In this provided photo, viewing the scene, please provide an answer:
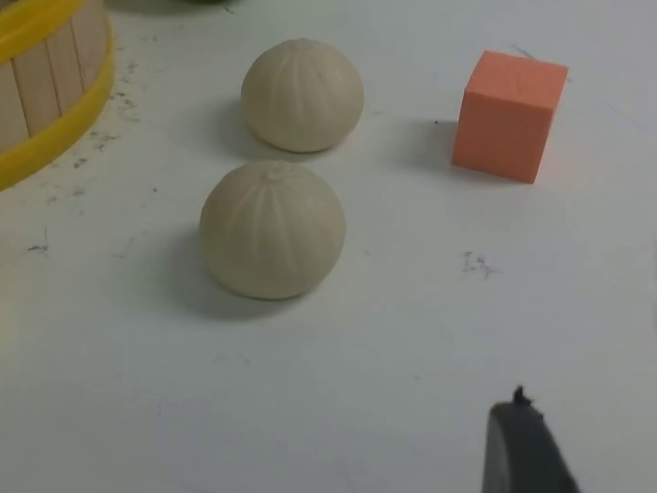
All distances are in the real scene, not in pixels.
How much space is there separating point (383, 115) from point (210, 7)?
0.440 ft

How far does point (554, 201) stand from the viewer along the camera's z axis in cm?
33.7

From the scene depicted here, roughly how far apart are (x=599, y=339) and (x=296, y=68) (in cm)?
15.3

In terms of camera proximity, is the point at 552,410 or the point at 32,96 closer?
the point at 552,410

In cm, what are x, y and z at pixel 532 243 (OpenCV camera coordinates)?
(7.5, -0.1, 31.8)

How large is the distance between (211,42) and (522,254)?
20.0 cm

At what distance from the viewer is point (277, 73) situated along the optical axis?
1.114ft

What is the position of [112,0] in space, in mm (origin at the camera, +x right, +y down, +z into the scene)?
(-117, -133, 457)

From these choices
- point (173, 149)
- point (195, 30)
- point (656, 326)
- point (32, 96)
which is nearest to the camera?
point (656, 326)

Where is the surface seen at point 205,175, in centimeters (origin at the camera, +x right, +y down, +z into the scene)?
(-5.0, -2.9, 34.4)

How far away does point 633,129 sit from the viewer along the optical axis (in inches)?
14.71

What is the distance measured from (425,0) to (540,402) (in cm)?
26.9

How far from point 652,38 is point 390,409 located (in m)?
0.273

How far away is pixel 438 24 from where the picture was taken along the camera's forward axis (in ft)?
1.453

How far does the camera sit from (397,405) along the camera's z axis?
0.852 feet

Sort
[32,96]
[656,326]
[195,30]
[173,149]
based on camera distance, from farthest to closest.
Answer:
[195,30] > [173,149] > [32,96] > [656,326]

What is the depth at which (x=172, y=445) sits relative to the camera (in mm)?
246

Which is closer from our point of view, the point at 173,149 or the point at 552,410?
the point at 552,410

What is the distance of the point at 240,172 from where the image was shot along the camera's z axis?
28.5cm

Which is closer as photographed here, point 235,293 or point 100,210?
point 235,293

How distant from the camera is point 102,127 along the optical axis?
1.207 feet

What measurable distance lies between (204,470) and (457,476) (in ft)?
0.235

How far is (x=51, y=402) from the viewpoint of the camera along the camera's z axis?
0.256 m
